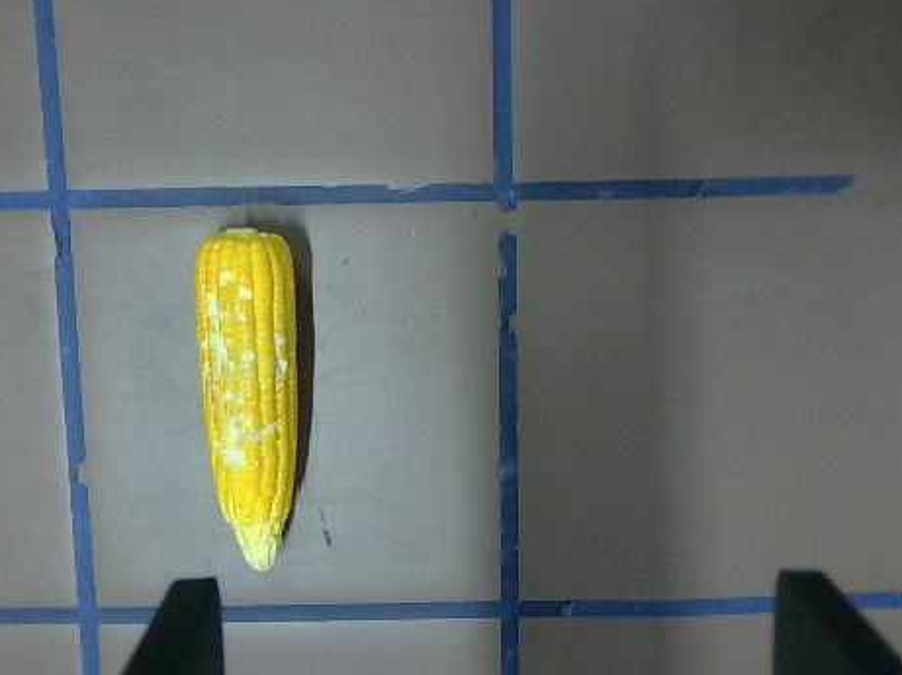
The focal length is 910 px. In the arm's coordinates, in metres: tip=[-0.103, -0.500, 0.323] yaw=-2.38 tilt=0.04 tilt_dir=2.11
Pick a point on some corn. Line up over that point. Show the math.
Corn: at (247, 321)
Where the gripper would land: (448, 292)
Offset right in the picture ≈ -0.100 m
Offset up in the picture ≈ -0.007 m
Picture right, in the arm's axes = (cos(yaw), sin(yaw)) = (cos(-2.38), sin(-2.38)) = (-0.724, -0.690)
Picture up, in the arm's axes = (-sin(yaw), cos(yaw)) = (0.690, -0.724)
Move = offset right * picture right + offset up * picture up = -0.100 * (-0.724, -0.690) + (-0.007) * (0.690, -0.724) = (0.068, 0.074) m
Goal = tip + move = (-0.103, -0.500) + (0.068, 0.074) = (-0.035, -0.426) m
Length of the move = sqrt(0.068^2 + 0.074^2) = 0.100 m
Lined up already (within 0.02 m)? 0.100 >= 0.02, so no
